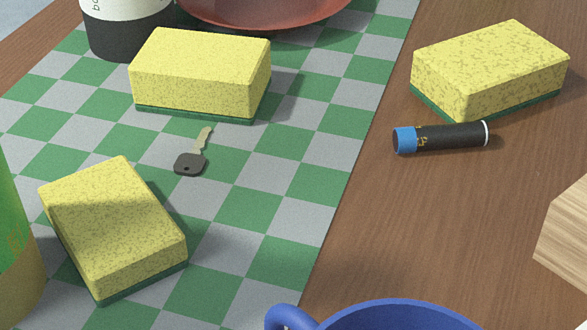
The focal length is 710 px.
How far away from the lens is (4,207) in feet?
1.163

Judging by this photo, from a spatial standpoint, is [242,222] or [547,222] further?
[242,222]

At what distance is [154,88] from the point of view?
1.689 ft

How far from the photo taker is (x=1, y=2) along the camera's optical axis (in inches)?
95.55

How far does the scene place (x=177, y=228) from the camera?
407 mm

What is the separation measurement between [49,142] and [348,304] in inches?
9.88

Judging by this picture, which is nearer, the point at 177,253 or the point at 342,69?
the point at 177,253

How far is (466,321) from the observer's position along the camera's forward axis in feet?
0.968

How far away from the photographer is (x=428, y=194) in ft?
1.532

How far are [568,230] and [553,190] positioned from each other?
0.266 ft

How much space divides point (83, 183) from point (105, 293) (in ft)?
0.257

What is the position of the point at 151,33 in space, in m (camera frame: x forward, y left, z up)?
(0.572, 0.115, 0.107)

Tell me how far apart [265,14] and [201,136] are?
175 mm

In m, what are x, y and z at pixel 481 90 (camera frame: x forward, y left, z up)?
(0.495, -0.131, 0.052)

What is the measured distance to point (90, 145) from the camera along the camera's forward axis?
50.4 centimetres

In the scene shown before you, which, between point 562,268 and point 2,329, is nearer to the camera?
point 2,329

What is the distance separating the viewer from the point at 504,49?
53.1 cm
